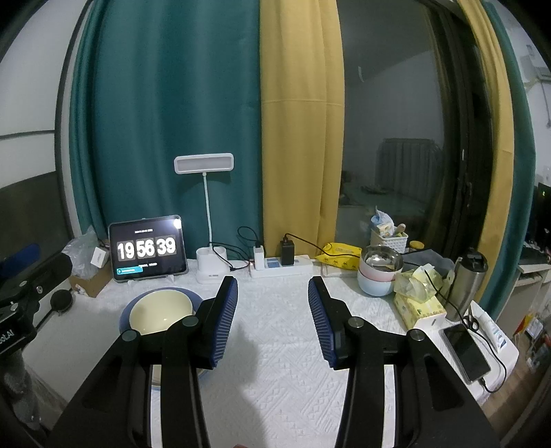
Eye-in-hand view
depth at the power strip at (x=281, y=267) = 61.4 centimeters
the cream bowl at (x=162, y=312) depth value = 33.7 centimeters
measured depth of the tissue pack at (x=418, y=303) = 35.9 centimeters
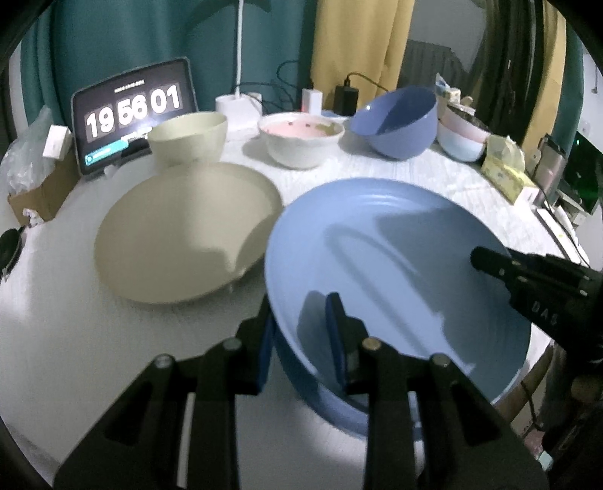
depth at the beige plate at (x=185, y=234) = 21.1 centimeters
the point at (x=233, y=320) depth value = 15.7 centimeters
measured depth of the beige bowl at (x=188, y=137) = 22.9 centimeters
